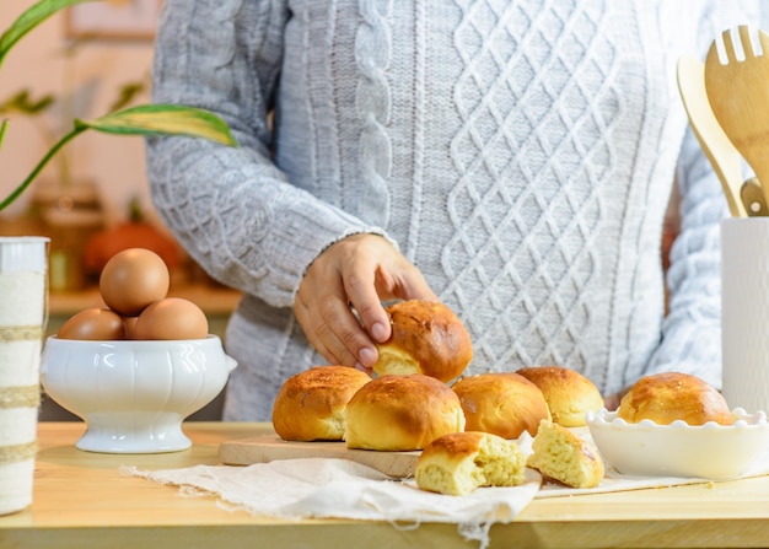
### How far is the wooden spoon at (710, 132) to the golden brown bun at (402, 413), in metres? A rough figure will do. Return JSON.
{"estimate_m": 0.4}

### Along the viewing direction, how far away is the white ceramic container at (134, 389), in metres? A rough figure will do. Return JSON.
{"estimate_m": 1.3}

